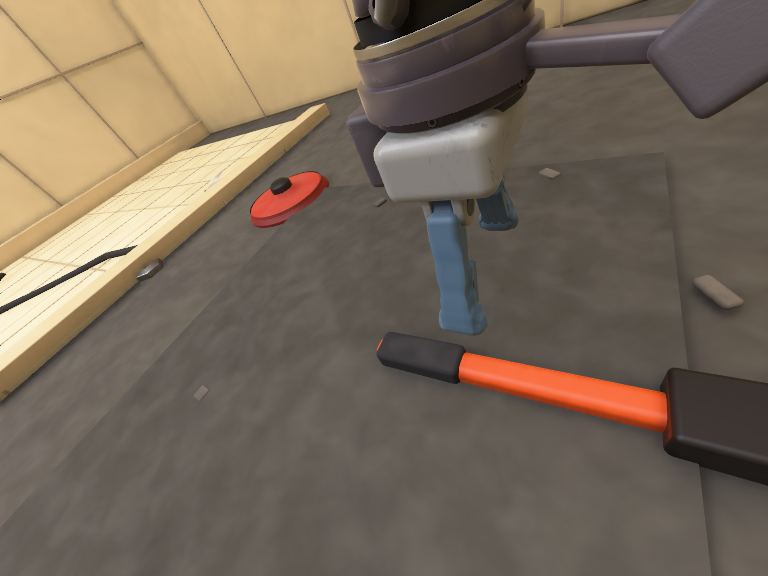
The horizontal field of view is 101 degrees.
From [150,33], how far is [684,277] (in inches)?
93.23

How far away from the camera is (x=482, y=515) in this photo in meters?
0.224

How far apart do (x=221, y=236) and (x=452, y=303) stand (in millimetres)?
767

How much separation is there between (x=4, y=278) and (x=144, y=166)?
0.816m

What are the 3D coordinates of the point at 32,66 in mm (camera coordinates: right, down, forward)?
(-1524, -960, 1368)

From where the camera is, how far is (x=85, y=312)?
67.9 cm

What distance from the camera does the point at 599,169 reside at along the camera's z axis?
0.437 meters

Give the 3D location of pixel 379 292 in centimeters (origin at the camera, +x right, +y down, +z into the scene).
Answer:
(-0.6, 0.6, 42.2)

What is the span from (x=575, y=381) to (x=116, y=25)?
96.28 inches

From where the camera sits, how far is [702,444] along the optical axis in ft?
0.623

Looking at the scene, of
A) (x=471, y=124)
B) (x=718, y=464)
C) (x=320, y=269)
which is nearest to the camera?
(x=471, y=124)

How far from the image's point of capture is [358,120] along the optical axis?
139mm

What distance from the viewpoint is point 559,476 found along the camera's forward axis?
0.735ft

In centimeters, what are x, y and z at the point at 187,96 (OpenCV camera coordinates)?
(-114.4, -111.5, 183.8)

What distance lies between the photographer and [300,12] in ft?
4.080

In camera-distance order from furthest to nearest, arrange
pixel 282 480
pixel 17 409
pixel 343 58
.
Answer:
pixel 343 58
pixel 17 409
pixel 282 480

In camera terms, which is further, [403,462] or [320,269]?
[320,269]

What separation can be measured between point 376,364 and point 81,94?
2.094 m

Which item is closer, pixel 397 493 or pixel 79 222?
pixel 397 493

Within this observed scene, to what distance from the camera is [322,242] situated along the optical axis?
0.566 meters

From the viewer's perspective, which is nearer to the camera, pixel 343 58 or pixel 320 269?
pixel 320 269

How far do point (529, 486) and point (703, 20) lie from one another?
0.257 m

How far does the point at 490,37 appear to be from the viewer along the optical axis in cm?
9.4
